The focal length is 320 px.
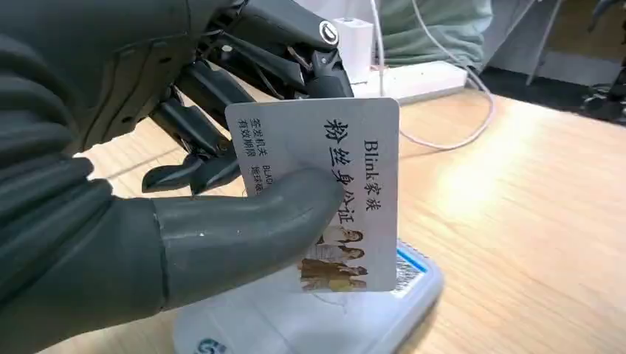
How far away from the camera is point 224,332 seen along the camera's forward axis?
0.480 ft

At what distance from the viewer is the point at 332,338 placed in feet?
0.47

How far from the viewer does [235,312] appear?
155 mm

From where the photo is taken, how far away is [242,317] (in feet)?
0.50

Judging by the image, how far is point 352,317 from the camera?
0.15 meters

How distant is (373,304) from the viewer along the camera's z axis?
0.16 metres

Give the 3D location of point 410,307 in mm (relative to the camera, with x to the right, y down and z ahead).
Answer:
(45, 62, 159)

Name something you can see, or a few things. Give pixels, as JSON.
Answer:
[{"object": "pale printed card", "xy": [376, 228]}]

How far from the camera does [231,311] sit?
155mm

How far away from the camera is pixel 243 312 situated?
6.09 inches
